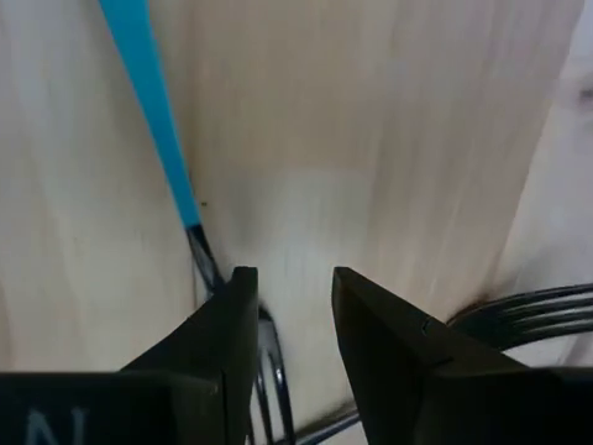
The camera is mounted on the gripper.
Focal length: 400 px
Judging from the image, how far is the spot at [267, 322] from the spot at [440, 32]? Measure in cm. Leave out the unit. 9.5
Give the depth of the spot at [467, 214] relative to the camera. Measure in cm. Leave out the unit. 12.0
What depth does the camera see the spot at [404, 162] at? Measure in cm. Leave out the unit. 11.2
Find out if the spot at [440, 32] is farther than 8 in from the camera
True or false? false
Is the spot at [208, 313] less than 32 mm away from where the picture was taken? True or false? false
